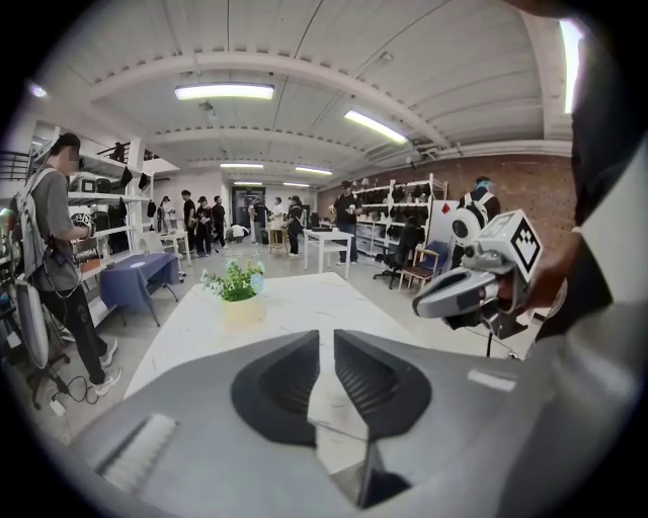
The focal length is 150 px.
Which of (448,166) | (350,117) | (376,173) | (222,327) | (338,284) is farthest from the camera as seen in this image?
(376,173)

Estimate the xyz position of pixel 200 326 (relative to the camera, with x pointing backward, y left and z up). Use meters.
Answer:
(-0.343, 0.358, -0.200)

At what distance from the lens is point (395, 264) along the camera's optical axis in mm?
2325

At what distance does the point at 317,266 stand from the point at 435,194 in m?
2.973

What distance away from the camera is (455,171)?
2.287 metres

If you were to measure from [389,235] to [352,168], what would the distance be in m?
2.857

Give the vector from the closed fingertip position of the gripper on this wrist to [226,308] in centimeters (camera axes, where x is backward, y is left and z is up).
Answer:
(-25.9, 28.4, -9.0)

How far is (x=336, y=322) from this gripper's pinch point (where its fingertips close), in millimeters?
356

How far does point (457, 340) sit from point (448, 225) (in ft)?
6.145

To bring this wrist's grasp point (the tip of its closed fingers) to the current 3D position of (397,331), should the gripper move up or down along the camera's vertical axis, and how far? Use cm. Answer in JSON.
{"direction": "down", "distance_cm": 16.3}

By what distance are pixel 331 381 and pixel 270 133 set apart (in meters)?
3.964

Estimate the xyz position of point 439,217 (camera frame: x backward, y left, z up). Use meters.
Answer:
(-2.277, -2.012, 0.703)

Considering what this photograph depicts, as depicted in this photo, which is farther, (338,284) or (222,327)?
(338,284)

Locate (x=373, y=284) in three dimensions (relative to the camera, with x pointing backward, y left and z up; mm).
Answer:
(-2473, -796, -472)

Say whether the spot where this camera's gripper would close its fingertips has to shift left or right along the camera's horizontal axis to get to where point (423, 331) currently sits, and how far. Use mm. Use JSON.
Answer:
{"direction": "right", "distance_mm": 1022}

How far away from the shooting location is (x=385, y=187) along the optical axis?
3300 mm

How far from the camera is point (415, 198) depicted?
2.675 m

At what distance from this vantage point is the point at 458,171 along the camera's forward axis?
222.9 cm

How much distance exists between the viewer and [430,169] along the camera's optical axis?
2.750 meters

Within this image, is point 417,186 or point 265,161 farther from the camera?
point 265,161

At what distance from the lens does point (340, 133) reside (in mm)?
2758

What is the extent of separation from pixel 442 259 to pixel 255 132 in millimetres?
4363

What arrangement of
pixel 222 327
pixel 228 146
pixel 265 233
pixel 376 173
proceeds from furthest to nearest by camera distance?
pixel 265 233 > pixel 376 173 > pixel 228 146 > pixel 222 327

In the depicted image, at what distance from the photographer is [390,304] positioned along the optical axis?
1.884 metres

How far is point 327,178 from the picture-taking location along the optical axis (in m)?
5.212

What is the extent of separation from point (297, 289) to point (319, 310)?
168 mm
